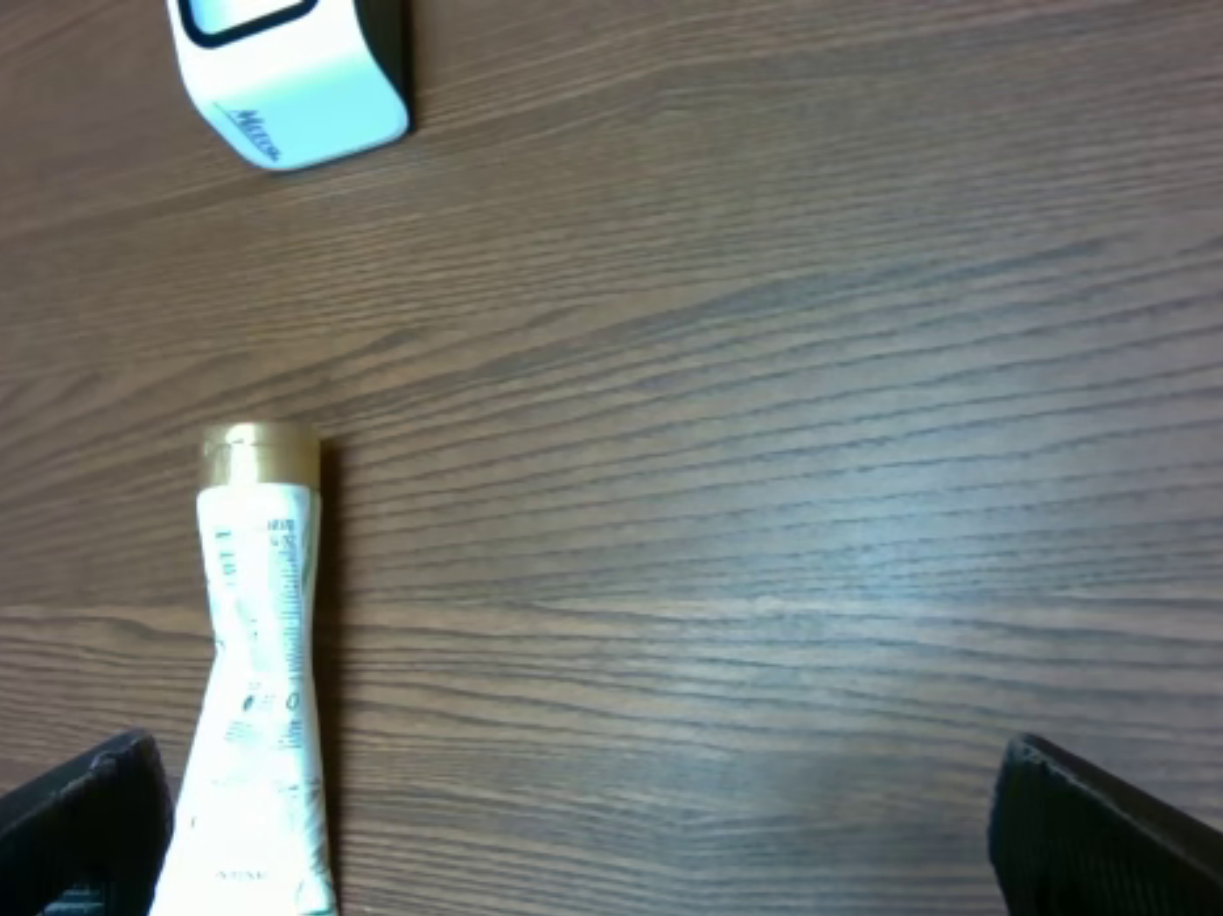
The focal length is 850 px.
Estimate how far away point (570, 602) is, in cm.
32.5
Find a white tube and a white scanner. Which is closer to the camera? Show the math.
White tube: at (248, 870), depth: about 30.9 cm
White scanner: at (295, 74), depth: about 35.5 cm
Depths: 30.9 < 35.5
Closer to the camera: white tube
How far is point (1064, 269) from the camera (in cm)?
29.1
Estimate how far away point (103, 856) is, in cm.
8.3
